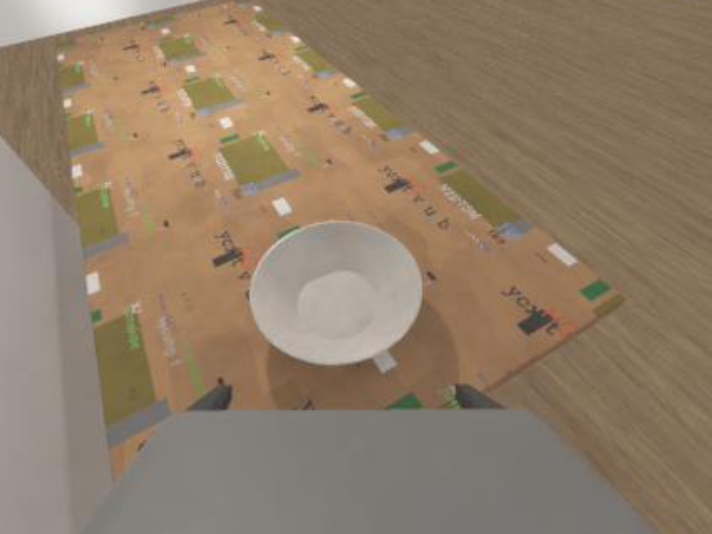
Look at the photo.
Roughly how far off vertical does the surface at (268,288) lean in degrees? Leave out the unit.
46
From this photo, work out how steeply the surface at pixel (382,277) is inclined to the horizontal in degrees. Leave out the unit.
44
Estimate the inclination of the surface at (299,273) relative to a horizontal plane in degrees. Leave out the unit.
44
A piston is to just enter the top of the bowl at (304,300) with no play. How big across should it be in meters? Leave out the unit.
0.172
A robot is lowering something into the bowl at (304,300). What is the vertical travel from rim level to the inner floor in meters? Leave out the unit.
0.040
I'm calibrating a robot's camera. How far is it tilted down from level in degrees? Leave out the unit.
53
